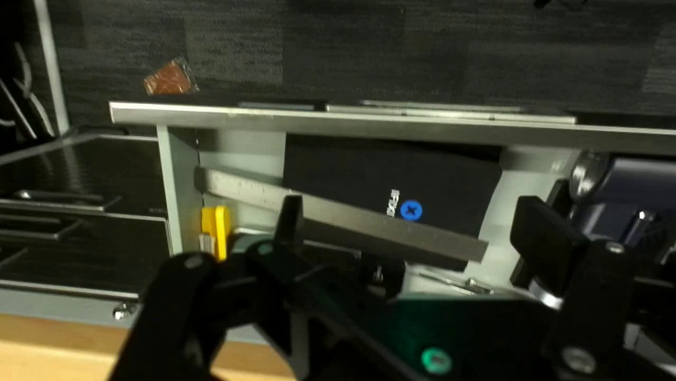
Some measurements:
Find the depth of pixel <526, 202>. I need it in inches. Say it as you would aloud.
Six inches.
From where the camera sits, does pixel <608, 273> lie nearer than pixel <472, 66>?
Yes.
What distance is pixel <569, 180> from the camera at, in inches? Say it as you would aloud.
Fifteen inches.
